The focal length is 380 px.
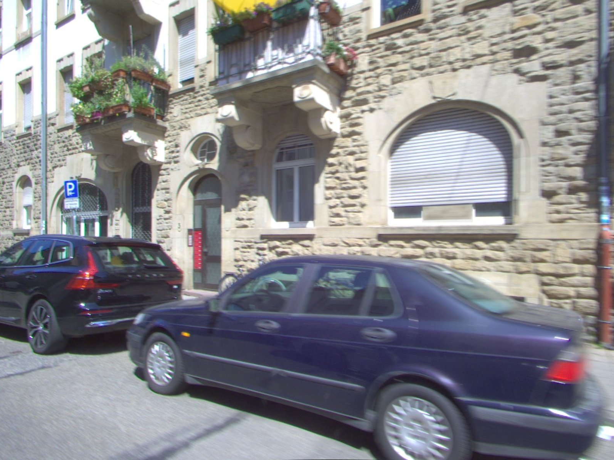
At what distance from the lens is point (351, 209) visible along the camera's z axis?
7463mm

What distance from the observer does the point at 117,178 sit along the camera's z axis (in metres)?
12.1

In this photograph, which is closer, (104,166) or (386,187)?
(386,187)

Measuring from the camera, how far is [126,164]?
1189 centimetres

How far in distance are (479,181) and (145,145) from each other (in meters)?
8.51

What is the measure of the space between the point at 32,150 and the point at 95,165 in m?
4.76

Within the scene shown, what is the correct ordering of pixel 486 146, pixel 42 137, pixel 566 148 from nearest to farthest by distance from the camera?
1. pixel 566 148
2. pixel 486 146
3. pixel 42 137

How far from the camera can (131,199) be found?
12048 millimetres

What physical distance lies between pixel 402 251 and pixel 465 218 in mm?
1227

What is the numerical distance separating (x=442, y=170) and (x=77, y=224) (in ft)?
46.7

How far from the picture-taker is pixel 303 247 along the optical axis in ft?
26.5

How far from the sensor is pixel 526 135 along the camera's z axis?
227 inches

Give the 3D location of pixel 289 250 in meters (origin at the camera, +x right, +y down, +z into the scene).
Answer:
(-0.36, 0.42, 8.20)

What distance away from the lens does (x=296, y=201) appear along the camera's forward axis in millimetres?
8531

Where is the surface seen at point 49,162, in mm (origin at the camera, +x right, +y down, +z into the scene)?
(-9537, -2404, 14695)

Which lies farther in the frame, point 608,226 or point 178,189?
point 178,189

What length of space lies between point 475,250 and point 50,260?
6486 mm

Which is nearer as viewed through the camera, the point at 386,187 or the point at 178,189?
the point at 386,187

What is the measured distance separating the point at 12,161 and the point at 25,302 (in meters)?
13.9

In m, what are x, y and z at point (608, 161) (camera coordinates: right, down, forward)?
(4.23, -0.92, 5.06)

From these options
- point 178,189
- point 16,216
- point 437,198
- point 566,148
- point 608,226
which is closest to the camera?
point 608,226

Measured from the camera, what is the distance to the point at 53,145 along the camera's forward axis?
14577 millimetres

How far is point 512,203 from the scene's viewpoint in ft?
20.0
